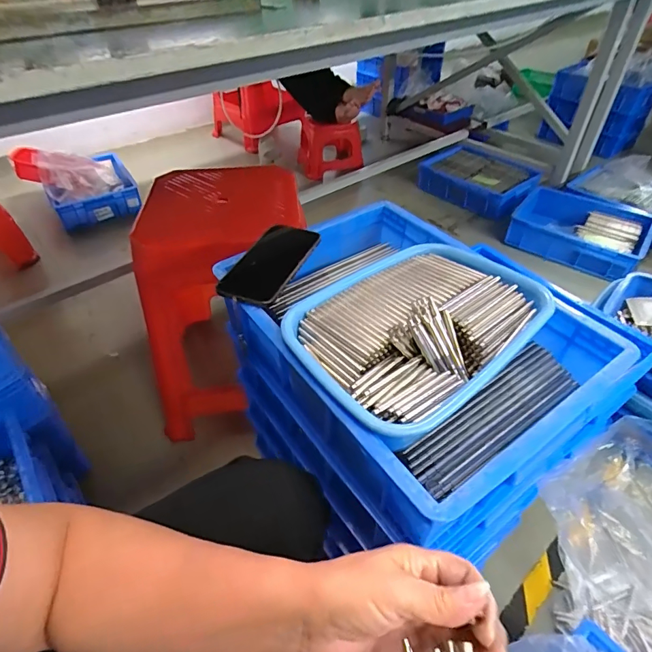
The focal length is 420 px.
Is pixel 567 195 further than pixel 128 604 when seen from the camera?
Yes

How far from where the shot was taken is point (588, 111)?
1525 millimetres

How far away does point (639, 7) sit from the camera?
4.522 feet

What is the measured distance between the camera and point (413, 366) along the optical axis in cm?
44.5

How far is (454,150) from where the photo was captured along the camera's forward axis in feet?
6.160

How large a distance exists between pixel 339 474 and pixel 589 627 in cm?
46.6

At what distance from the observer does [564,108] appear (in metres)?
2.119

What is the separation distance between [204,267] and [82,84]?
0.382 metres

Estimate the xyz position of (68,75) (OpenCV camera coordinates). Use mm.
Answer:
(-235, -228, 385)

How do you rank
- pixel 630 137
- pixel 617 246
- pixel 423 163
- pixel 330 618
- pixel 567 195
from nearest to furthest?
1. pixel 330 618
2. pixel 617 246
3. pixel 567 195
4. pixel 423 163
5. pixel 630 137

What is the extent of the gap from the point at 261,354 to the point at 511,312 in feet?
0.998

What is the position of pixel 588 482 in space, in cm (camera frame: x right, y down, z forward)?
(50.2, 30.0, 80.5)

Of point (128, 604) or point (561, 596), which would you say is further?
point (561, 596)

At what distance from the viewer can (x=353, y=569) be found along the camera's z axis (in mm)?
277

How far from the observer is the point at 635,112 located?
1.911m

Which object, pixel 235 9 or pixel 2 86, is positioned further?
pixel 235 9

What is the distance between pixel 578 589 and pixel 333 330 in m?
0.635

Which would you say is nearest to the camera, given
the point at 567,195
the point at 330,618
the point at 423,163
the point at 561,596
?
the point at 330,618

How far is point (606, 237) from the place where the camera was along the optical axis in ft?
4.673

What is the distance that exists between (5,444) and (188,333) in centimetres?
58.9

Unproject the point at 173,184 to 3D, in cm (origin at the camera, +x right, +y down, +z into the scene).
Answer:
(-30.2, -27.9, 83.2)

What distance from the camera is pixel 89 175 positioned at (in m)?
1.524

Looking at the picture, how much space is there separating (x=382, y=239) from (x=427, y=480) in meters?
0.418
